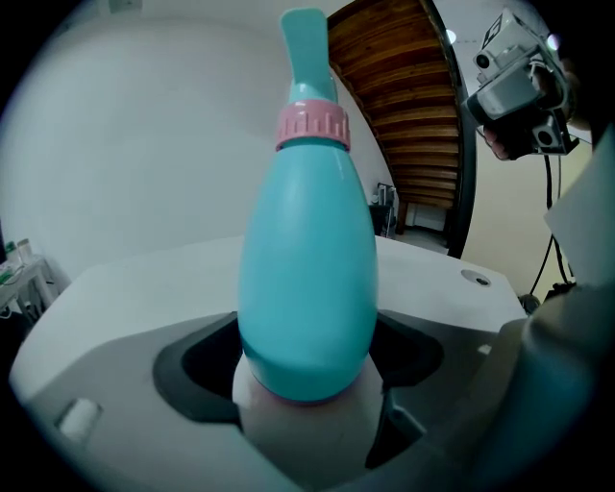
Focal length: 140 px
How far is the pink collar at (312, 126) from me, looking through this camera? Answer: 0.060 m.
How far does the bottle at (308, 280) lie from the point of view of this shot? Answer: 0.057 m.
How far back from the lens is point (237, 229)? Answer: 0.968 m.
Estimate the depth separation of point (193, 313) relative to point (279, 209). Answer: 0.067 m.
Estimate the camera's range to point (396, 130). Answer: 1.585 m.
